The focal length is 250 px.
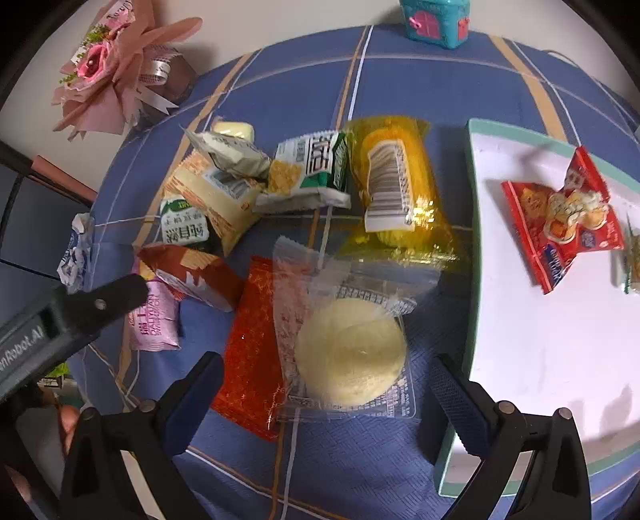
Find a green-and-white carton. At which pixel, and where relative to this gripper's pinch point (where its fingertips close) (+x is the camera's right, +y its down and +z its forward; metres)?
[184, 228], offset (-0.116, -0.080, 0.047)

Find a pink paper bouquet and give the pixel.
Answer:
(116,76)

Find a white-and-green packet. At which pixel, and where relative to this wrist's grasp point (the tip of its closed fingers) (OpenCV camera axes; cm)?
(310,171), offset (-1.0, -10.8, 2.0)

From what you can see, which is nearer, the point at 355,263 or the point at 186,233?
the point at 355,263

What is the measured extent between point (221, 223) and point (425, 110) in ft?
0.633

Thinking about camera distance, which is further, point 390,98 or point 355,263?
point 390,98

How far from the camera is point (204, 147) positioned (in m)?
0.146

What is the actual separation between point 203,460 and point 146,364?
11.6 centimetres

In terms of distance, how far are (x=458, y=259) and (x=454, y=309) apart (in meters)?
0.029

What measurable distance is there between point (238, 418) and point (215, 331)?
70mm

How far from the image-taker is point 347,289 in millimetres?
120

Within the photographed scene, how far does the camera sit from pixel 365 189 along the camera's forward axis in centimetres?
12.3

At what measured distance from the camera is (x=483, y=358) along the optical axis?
11.5 cm

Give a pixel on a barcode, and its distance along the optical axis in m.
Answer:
(394, 187), 0.111 m

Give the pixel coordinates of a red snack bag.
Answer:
(560, 223)

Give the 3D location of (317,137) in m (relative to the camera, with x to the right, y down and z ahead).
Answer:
(-0.005, -0.103, 0.154)

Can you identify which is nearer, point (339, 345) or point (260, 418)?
point (339, 345)

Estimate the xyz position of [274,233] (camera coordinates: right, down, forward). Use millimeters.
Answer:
(-37, -35, 179)

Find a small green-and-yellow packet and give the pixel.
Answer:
(631, 263)

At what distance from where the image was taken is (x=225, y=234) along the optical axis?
168 millimetres

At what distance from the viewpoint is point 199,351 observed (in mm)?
179

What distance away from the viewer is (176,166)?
0.837 feet

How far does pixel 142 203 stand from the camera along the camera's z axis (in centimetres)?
26.7
